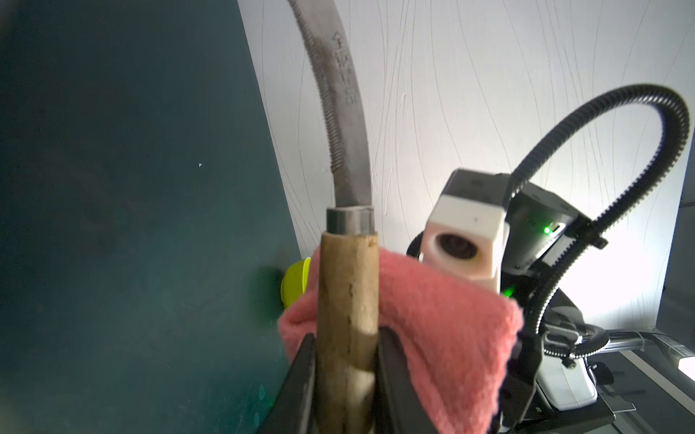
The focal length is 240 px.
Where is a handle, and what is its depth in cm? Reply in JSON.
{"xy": [353, 405], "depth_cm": 6.5}
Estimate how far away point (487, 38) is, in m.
0.488
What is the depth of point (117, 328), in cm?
16.3
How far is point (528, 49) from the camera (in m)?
0.494
